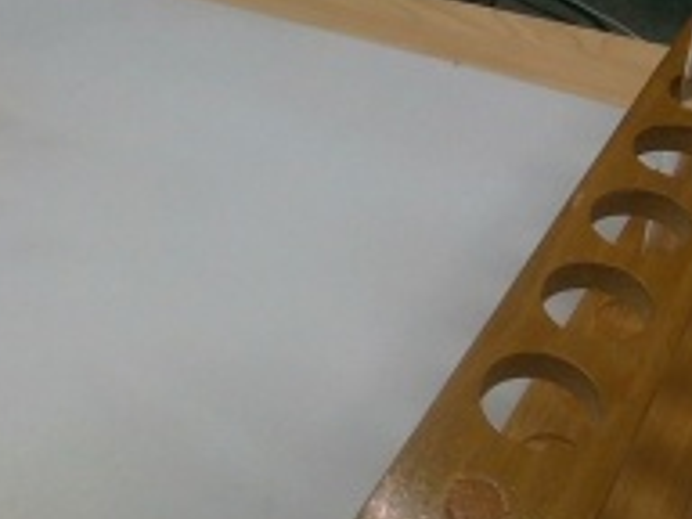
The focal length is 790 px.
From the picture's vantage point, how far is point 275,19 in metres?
0.46

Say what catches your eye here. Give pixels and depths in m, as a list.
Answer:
- varnished wooden rack (632, 257): 0.185 m

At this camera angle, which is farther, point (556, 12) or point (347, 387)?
point (556, 12)

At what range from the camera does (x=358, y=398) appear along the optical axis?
264 mm

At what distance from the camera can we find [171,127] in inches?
15.14

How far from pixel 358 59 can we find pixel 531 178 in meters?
0.13

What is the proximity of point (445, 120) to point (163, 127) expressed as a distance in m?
0.14

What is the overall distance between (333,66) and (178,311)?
0.592 feet

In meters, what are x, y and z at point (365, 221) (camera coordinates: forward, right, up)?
(0.325, 0.007, 0.016)

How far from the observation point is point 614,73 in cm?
43.0

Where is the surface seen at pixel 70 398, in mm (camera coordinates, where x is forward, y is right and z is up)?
(268, -97, -49)

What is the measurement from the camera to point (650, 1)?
1717 millimetres

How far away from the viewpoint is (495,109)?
0.38 m

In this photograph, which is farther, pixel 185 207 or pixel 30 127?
pixel 30 127

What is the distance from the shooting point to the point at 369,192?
33.9 centimetres

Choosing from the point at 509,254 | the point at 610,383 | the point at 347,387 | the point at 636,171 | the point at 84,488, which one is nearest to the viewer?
the point at 610,383

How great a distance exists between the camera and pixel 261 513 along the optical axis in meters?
0.24

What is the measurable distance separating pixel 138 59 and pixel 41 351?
0.21 meters
